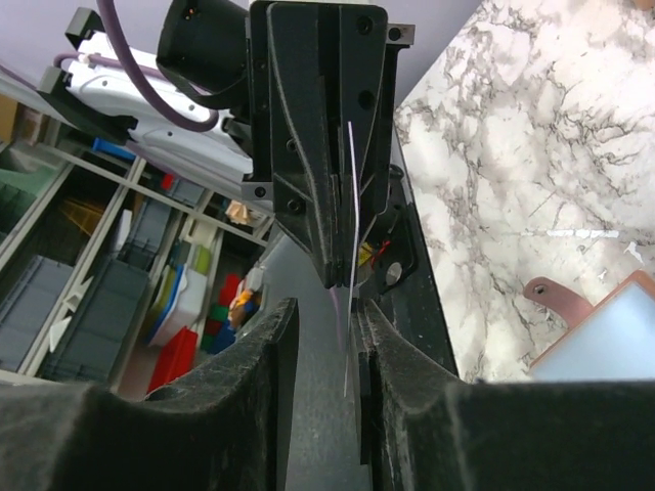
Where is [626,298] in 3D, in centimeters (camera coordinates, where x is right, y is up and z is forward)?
(18.6, -3.3, 26.6)

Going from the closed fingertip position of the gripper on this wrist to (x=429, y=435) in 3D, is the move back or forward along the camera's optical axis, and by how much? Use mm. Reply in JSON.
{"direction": "back", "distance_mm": 115}

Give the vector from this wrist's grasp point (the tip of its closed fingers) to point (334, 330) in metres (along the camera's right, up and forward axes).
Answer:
(0.010, -0.101, 0.478)

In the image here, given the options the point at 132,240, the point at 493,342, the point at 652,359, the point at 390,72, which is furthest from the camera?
the point at 132,240

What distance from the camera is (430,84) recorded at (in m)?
0.672

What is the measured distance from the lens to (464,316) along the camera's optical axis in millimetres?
415

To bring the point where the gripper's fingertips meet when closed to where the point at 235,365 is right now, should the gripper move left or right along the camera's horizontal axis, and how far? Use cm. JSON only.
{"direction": "left", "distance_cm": 1.7}

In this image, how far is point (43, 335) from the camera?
1.930 m

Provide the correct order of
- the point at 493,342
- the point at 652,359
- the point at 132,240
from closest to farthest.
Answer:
the point at 652,359
the point at 493,342
the point at 132,240

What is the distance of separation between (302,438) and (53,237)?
227.5 centimetres

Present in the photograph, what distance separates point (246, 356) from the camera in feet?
0.301

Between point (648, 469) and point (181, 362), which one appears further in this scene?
point (181, 362)

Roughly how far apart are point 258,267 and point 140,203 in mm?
1887

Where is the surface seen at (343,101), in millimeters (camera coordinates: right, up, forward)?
(7, 61, 188)

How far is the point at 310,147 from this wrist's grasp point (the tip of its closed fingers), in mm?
67

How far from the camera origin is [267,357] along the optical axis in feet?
0.297

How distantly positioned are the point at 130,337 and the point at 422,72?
1830 mm

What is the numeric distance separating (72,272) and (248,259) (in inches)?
38.14

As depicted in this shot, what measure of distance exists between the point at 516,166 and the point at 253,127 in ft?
1.008

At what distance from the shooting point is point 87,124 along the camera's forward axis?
0.466 m

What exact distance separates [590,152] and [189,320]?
2.226 metres

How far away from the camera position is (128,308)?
2082mm

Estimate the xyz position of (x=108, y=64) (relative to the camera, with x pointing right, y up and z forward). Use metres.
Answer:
(-0.197, 0.163, 0.406)

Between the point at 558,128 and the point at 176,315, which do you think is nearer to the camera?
the point at 558,128

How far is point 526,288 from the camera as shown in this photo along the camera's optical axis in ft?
1.018

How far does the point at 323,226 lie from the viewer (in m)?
0.167

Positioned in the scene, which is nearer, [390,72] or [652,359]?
[390,72]
